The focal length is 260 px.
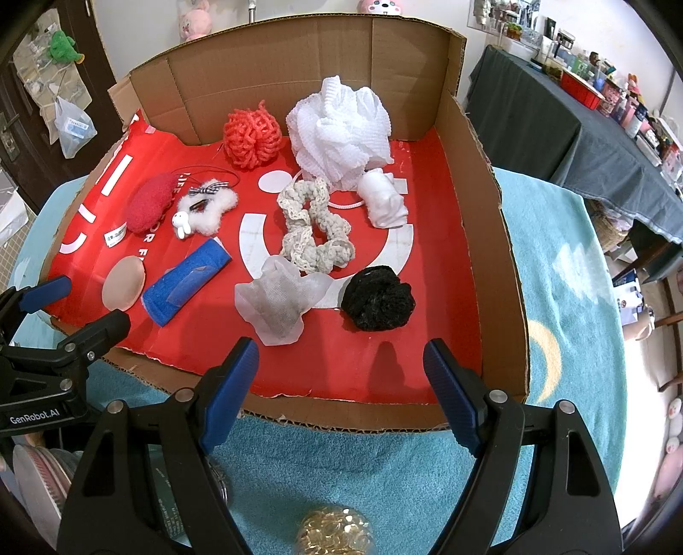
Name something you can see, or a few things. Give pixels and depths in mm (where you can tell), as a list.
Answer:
- teal cloth (555, 299): 170 mm
- red liner (397, 342): 158 mm
- gold beaded ball (333, 532)

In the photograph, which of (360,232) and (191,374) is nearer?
(191,374)

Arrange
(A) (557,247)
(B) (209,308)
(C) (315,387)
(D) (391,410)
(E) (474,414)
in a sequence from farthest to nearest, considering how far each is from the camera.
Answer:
1. (A) (557,247)
2. (B) (209,308)
3. (C) (315,387)
4. (D) (391,410)
5. (E) (474,414)

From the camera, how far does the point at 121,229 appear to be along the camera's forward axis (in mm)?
198

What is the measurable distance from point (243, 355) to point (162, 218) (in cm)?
20.7

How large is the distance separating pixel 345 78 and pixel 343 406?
265 mm

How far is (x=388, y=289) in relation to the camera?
13.9 cm

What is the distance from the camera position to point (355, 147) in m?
0.192

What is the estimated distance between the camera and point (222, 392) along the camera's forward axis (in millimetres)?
73

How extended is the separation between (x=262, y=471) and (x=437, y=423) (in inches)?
4.28

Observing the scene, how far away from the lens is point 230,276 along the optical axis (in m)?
0.183

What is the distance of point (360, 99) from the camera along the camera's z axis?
0.590 feet

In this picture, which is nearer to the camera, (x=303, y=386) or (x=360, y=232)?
(x=303, y=386)

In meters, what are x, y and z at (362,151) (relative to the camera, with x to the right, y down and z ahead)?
(0.019, -0.097, 0.195)

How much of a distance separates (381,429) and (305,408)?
40mm

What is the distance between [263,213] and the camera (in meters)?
0.210

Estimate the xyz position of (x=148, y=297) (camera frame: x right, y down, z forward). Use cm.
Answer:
(-13.9, 1.8, 15.5)

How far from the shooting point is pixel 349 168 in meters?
0.201
